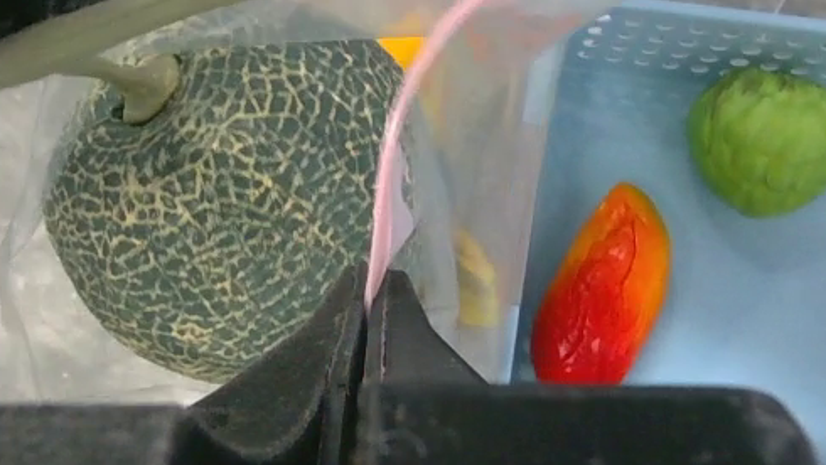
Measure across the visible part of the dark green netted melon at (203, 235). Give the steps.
Actual size ≈ 8.8 cm
Opposite edges: (177, 371), (240, 47)
Size in pixels = √((240 - 177)² + (371 - 47)²) = 330 px
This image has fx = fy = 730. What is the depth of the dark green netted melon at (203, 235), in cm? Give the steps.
Distance = focal length · actual size / size in pixels = 730 · 8.8 / 330 = 19.5 cm
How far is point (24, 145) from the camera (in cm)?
43.4
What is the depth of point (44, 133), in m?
0.434
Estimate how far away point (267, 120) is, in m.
0.182
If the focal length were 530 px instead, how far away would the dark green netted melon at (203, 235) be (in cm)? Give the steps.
Distance = focal length · actual size / size in pixels = 530 · 8.8 / 330 = 14.1 cm
